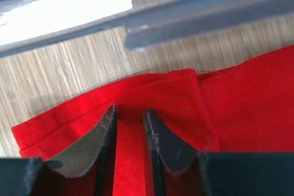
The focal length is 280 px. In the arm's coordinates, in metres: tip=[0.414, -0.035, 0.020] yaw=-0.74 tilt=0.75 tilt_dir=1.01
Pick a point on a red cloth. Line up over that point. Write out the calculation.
Red cloth: pixel (278, 88)
Going straight down, the gripper lands at: (132, 113)
Offset right in the picture ≈ 0.074 m
Offset up in the picture ≈ 0.017 m
Picture right, in the arm's axes = (cos(yaw), sin(yaw)) = (cos(-0.74), sin(-0.74)) = (0.738, -0.674)
Picture up, in the arm's axes = (-sin(yaw), cos(yaw)) = (0.674, 0.738)
Move = offset right * picture right + offset up * picture up = 0.074 * (0.738, -0.674) + 0.017 * (0.674, 0.738) = (0.066, -0.037) m
Target = tip + move = (0.414, -0.035) + (0.066, -0.037) = (0.480, -0.072) m
Distance to move = sqrt(0.066^2 + (-0.037)^2) = 0.076 m
Already lined up (within 0.02 m)? 0.076 >= 0.02, so no
